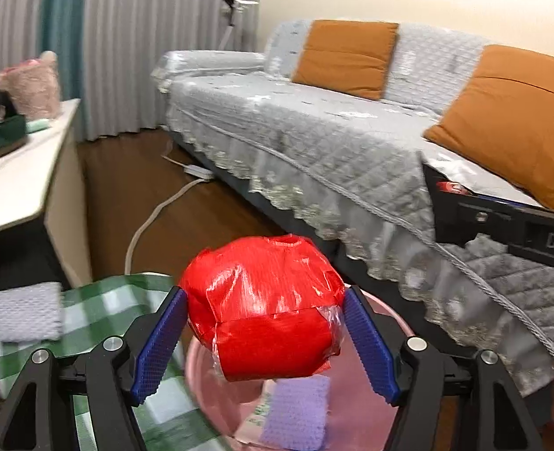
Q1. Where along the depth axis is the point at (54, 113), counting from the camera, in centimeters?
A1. 52.4 cm

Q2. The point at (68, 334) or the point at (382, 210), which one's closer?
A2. the point at (68, 334)

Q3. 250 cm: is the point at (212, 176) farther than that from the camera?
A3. no

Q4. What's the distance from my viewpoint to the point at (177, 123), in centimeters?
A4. 130.4 cm

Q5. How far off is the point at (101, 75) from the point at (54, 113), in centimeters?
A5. 130.3 cm

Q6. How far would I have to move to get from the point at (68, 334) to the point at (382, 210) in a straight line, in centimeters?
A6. 52.2 cm

